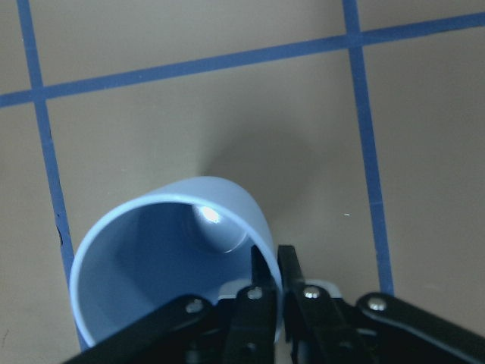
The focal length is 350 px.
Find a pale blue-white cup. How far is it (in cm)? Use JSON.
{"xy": [180, 239], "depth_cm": 22.9}
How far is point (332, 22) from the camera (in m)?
0.250
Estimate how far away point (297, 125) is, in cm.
25.8
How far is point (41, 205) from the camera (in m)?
0.278
